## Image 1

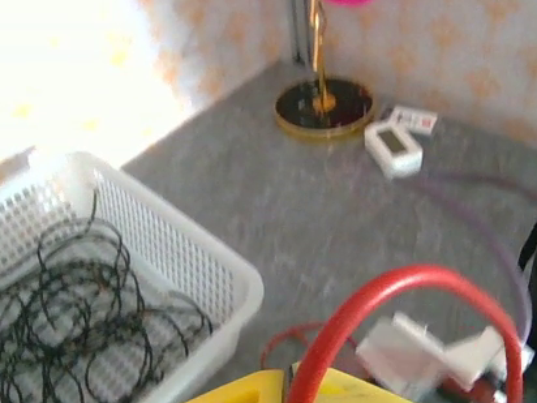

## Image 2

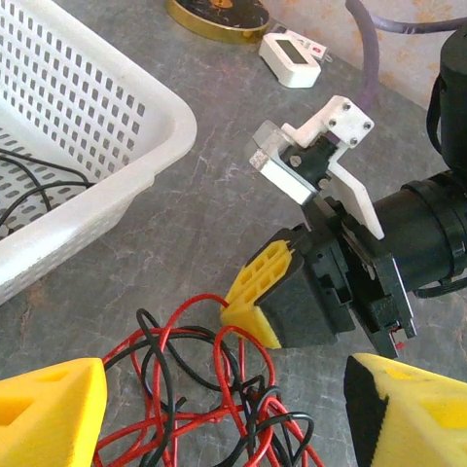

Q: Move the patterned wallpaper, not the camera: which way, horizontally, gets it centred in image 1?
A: right
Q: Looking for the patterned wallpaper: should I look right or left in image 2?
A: right
